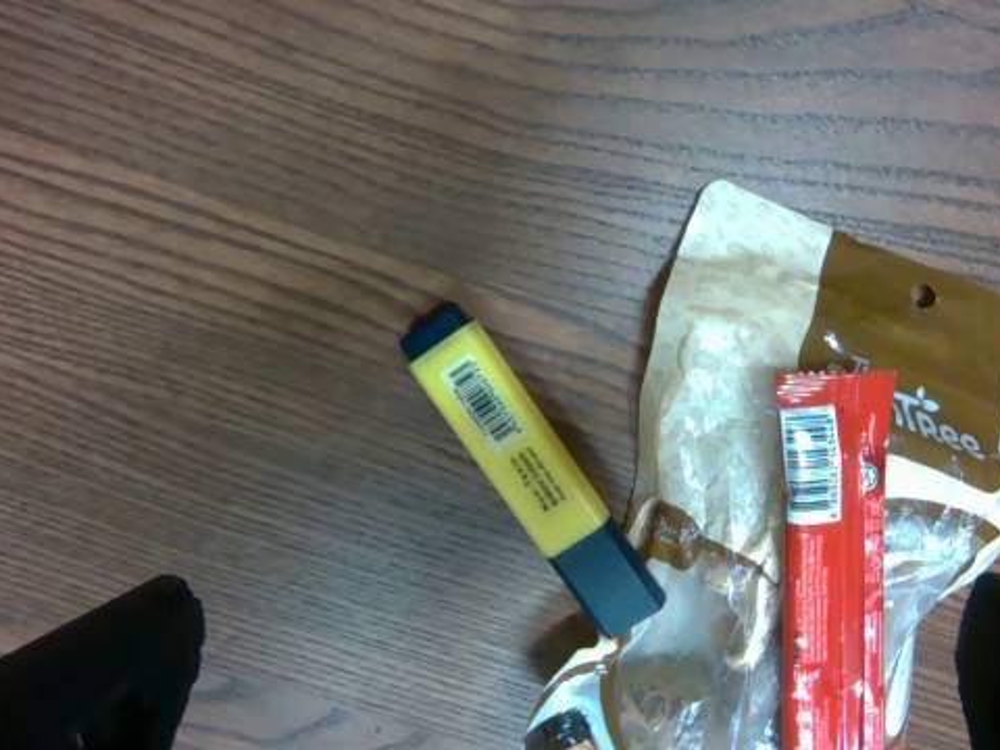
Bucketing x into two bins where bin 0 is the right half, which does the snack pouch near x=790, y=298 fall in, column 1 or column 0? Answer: column 0
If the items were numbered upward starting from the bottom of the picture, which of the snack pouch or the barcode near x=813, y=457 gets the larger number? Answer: the snack pouch
